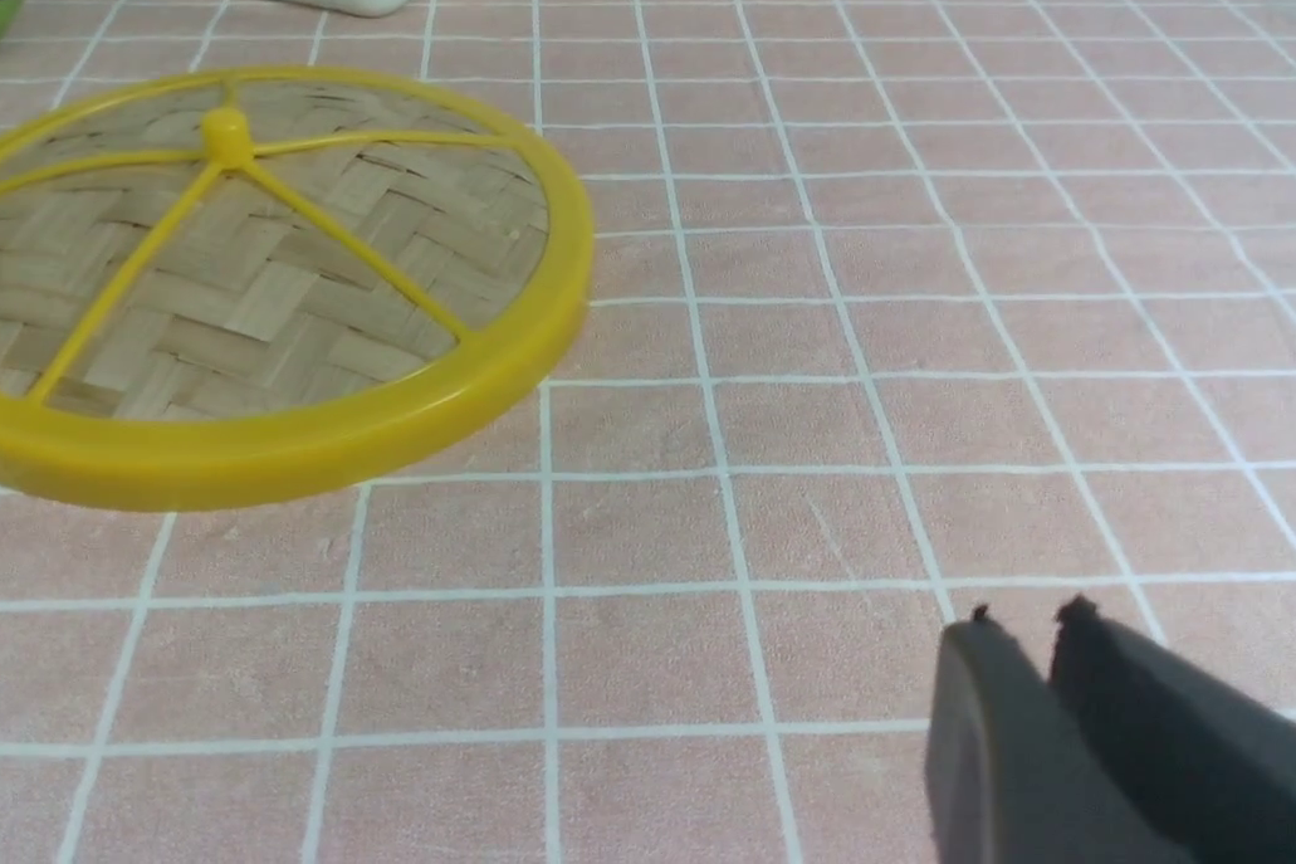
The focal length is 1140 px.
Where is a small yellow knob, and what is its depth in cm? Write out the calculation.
Location: (224, 126)
Edge pixels: (220, 107), (235, 169)
Apparent size = √((235 − 220)² + (169 − 107)²) = 64 px
Physical size ≈ 1.8 cm
Distance = focal length × physical size / apparent size = 1140 × 1.8 / 64 = 32.1 cm
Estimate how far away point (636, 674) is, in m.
0.26
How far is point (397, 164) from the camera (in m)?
0.37
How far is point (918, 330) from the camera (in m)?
0.35
